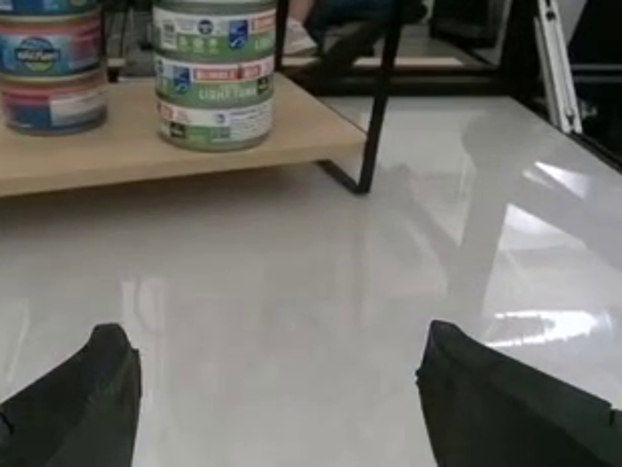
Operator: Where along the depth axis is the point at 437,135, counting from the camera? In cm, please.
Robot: About 65.4 centimetres
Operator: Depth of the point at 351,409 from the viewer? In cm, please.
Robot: About 33.1 centimetres
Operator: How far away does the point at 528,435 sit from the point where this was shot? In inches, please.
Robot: About 3.1 inches
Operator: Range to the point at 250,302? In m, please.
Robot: About 0.399 metres
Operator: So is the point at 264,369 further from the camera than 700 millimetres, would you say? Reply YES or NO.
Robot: NO
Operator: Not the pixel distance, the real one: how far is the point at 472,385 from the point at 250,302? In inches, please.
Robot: About 12.4 inches
